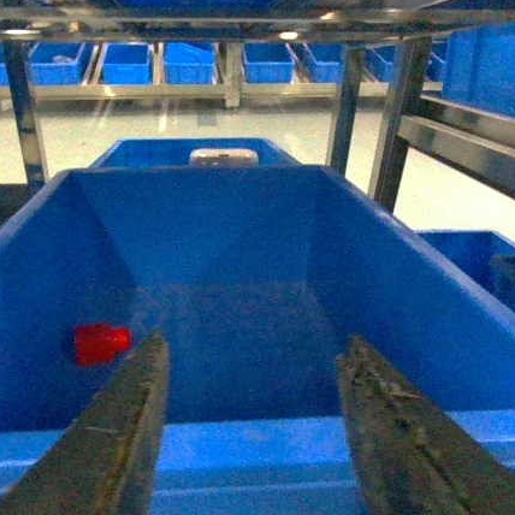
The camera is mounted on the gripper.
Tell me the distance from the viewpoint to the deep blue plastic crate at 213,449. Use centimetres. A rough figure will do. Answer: 18 centimetres, roughly.
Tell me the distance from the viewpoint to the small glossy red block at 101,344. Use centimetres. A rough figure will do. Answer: 51 centimetres, roughly.
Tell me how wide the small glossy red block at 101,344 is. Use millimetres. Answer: Somewhere near 44 millimetres.
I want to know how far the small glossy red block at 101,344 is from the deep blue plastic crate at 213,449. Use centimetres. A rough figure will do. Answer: The distance is about 35 centimetres.
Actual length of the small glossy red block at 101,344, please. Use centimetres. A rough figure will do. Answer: 6 centimetres end to end.
